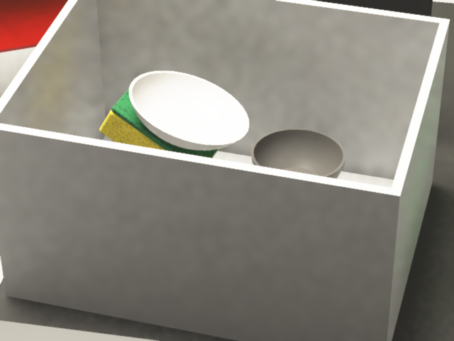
Straight-line distance, the spot at pixel column 301, row 302 to the bowl near column 188, row 110: 0.8 feet.
Comparing the spot at pixel column 328, row 102 with the spot at pixel column 301, row 302, the nearer to the camera is the spot at pixel column 301, row 302.
Along the camera's viewing axis, the bowl near column 188, row 110 is 4.7 feet out.
The z-distance from the camera to the spot at pixel column 261, row 336 is 4.5 feet.
